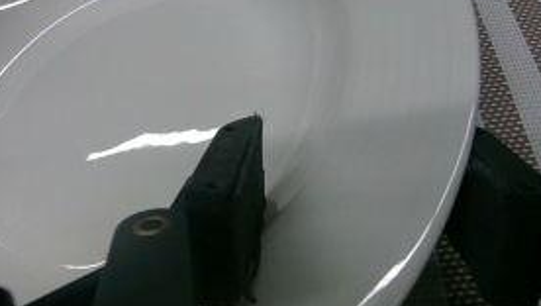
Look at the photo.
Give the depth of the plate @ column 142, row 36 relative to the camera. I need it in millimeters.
165 mm
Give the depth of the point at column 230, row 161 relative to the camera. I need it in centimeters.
7.7 cm
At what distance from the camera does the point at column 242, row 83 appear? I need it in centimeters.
13.4 cm
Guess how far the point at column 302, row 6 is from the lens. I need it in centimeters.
12.9 cm
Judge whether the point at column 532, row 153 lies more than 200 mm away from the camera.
No
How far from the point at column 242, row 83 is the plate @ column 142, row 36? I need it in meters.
0.055 m
